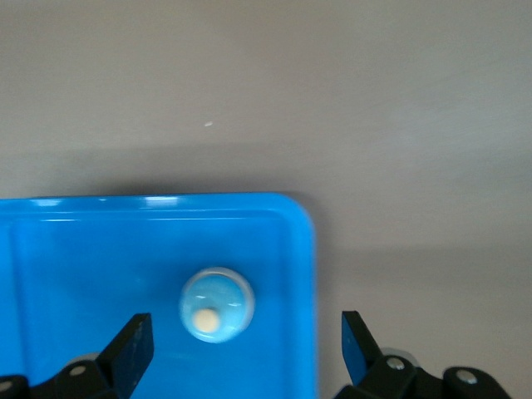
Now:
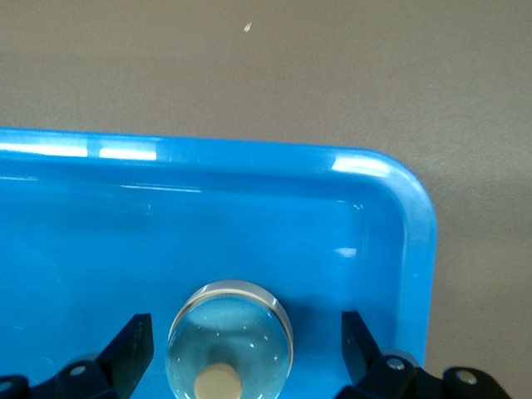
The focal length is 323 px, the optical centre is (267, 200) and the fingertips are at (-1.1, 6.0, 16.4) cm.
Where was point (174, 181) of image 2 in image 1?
[175, 215]
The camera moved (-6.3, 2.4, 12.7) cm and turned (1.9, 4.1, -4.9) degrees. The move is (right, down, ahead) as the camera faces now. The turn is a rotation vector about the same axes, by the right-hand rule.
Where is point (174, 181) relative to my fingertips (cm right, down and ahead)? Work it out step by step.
Same point in image 1: (175, 215)
Lens distortion: small
With the camera's turn undone = (175, 215) rotated by (-1.9, -4.1, 4.9) degrees = (148, 217)
Shift in y = 217 − 181 = 36 px
Pixels from centre = 217 − 200 = 17 px
Depth = (focal length × move down − pixels from centre × move ahead) / shift = (323 × 2.4 − 17 × 12.7) / 36 = (775.2 − 215.9) / 36 = 559.3 / 36 = 15.5 cm
Right of the camera = (x − centre x) × depth / focal length = (174 − 267) × 15.5 / 323 = -4.5 cm
Down from the camera = (y − centre y) × depth / focal length = (181 − 200) × 15.5 / 323 = -0.9 cm
From the fingertips = (right, down, depth) − fingertips = (-4.5, -0.9, 15.5) − (-1.1, 6.0, 16.4) = (-3.4, -6.9, -0.9) cm
If I closed now, would that point be between the fingertips? no
